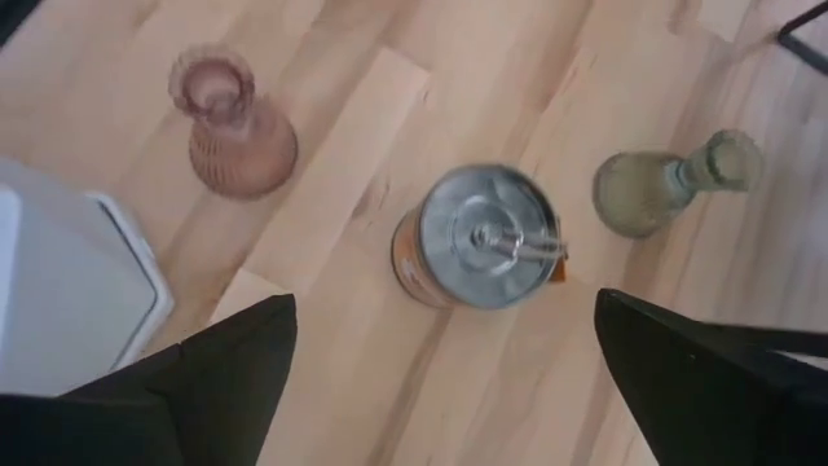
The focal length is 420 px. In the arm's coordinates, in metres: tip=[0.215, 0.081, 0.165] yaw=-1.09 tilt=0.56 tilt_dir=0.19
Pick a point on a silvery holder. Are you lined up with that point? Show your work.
Silvery holder: at (481, 249)
Going straight down, the gripper lands at: (376, 309)
Error right in the image ≈ 0.044 m
Error up in the image ≈ 0.030 m
Image right, in the arm's axes = (cos(yaw), sin(yaw)) = (cos(-1.09), sin(-1.09)) = (0.462, -0.887)
Image up, in the arm's axes = (-sin(yaw), cos(yaw)) = (0.887, 0.462)
Move = error right × image right + error up × image up = 0.044 × (0.462, -0.887) + 0.030 × (0.887, 0.462) = (0.047, -0.025) m
Target = tip + move = (0.215, 0.081) + (0.047, -0.025) = (0.262, 0.056) m
Distance to move = √(0.047² + (-0.025)²) = 0.053 m
Lined up (within 0.02 m)? 0.053 ≥ 0.02, so no
